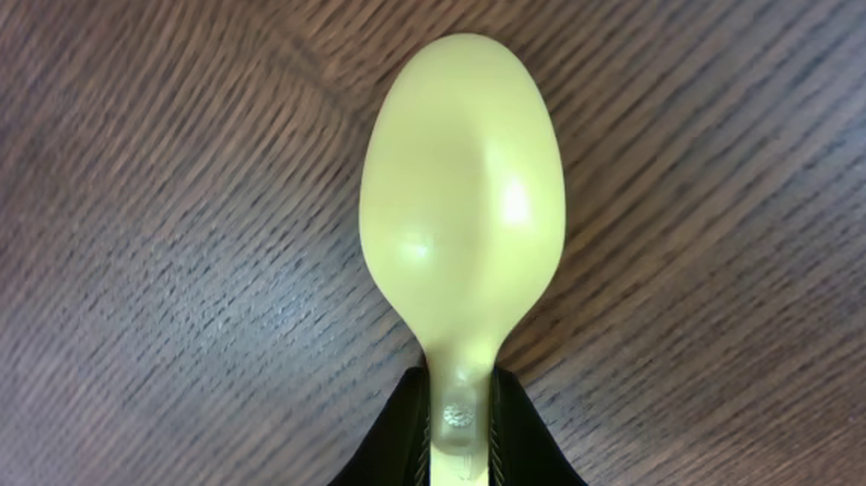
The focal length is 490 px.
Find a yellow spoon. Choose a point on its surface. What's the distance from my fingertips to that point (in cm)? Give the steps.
Where the fingertips would meet: pixel (458, 392), depth ≈ 9.5 cm
Yellow spoon: pixel (461, 185), depth ≈ 8.2 cm
Forward = object depth - fingertip depth = 8.2 - 9.5 = -1.3 cm
Right of the fingertips ≈ 0.1 cm
Down from the fingertips ≈ -3.9 cm
Straight-line distance = sqrt(forward^2 + right^2 + down^2) = sqrt((-1.3)^2 + 0.1^2 + (-3.9)^2) = 4.1 cm
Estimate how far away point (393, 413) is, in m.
0.07
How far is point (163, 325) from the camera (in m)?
0.10
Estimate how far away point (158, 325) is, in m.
0.10
